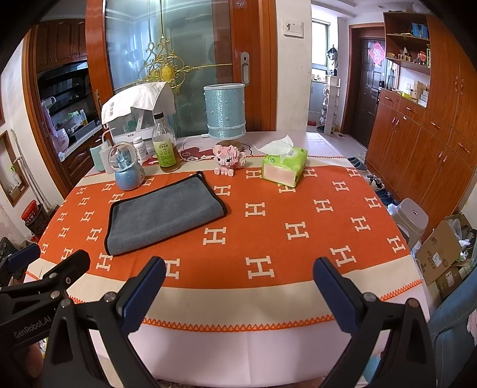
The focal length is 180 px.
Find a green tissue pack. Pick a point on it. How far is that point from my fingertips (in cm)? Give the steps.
Where the fingertips would meet: at (240, 255), depth: about 12.9 cm
Green tissue pack: at (282, 170), depth: about 46.4 cm
Ahead = object depth - fingertip depth = 46.4 - 12.9 = 33.5 cm
Right of the fingertips: about 11.2 cm
Down from the fingertips: about -12.7 cm
Straight-line distance = sqrt(ahead^2 + right^2 + down^2) = sqrt(33.5^2 + 11.2^2 + (-12.7)^2) = 37.5 cm
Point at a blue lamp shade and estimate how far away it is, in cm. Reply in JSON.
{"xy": [224, 98], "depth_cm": 49.1}
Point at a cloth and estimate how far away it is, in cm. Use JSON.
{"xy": [141, 221], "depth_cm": 39.8}
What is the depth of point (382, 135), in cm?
147.5
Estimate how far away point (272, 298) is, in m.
0.27
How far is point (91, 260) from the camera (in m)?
0.32
